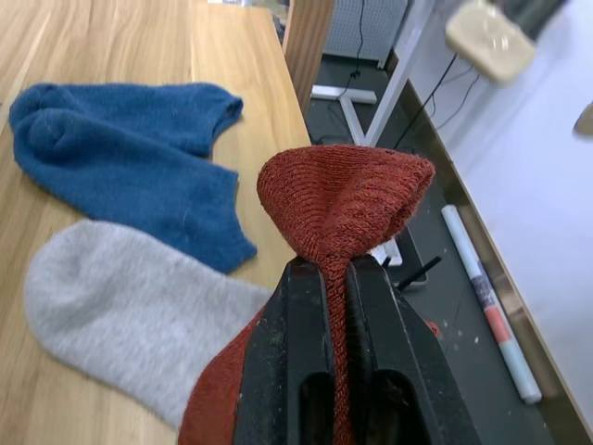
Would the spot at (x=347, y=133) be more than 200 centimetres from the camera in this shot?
No
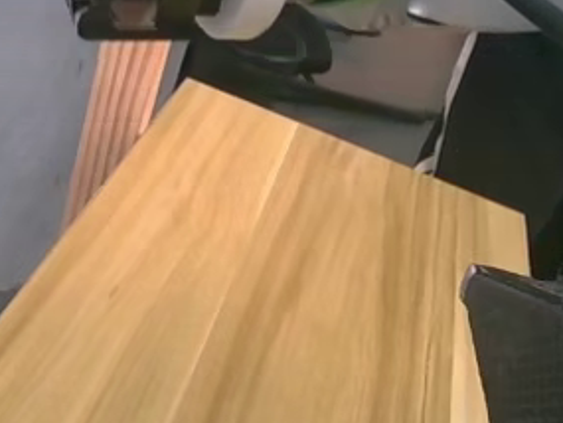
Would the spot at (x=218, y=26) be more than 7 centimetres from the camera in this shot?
Yes
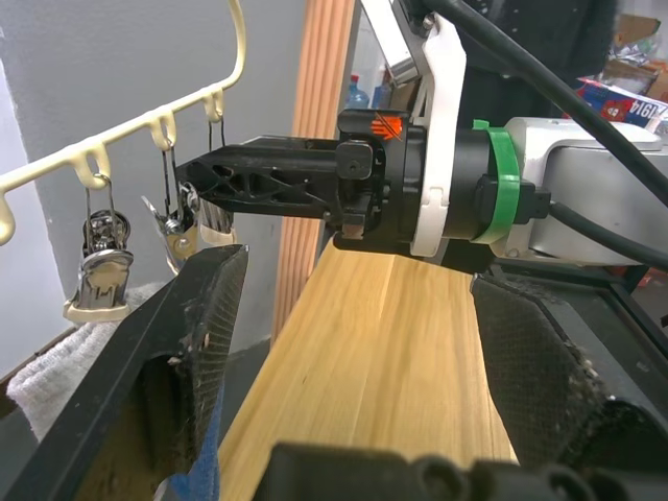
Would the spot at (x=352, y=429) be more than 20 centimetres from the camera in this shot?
Yes
